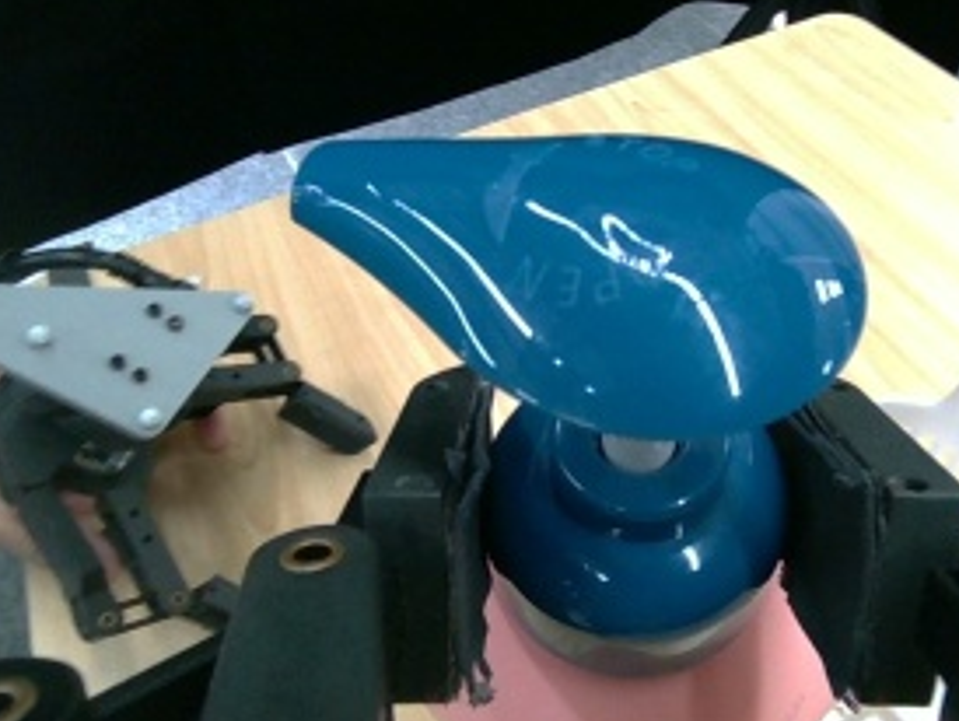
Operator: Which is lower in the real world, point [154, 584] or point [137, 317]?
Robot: Point [154, 584].
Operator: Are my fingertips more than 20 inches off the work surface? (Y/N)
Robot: N.
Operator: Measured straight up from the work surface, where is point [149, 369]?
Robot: 5 inches.
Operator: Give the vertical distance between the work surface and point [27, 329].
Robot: 6 inches.
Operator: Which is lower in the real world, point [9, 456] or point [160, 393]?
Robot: Point [9, 456].
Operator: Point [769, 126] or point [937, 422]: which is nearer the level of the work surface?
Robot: Point [769, 126].
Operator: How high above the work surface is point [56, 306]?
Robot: 6 inches.
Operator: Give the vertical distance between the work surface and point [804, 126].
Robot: 0 inches.
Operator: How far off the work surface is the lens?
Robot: 12 inches.
